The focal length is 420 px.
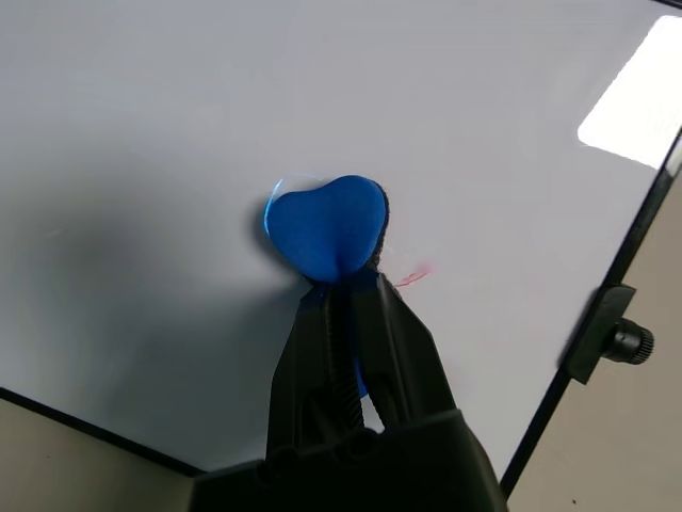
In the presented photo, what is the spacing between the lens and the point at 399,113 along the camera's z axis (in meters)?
0.158

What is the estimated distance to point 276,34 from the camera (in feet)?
0.514

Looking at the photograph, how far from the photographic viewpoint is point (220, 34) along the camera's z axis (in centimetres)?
15.8

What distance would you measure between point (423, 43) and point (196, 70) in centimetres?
8.7

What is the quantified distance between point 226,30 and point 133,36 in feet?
0.122

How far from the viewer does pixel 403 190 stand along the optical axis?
162 millimetres

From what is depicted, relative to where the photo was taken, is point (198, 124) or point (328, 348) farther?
point (198, 124)

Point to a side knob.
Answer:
(629, 342)

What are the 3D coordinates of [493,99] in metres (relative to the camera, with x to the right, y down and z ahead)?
(0.059, -0.058, 0.155)

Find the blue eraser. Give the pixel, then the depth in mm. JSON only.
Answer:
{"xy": [326, 225], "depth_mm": 132}

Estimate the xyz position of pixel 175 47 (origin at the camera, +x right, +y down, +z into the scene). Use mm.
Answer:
(-62, -80, 161)

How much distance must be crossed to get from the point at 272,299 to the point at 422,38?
11.5 cm

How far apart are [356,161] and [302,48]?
4.7 centimetres

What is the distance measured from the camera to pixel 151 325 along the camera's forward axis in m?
0.180

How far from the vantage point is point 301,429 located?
0.266ft

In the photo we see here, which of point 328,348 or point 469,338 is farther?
point 469,338

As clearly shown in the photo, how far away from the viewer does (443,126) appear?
0.517 feet

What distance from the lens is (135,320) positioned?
0.590 feet
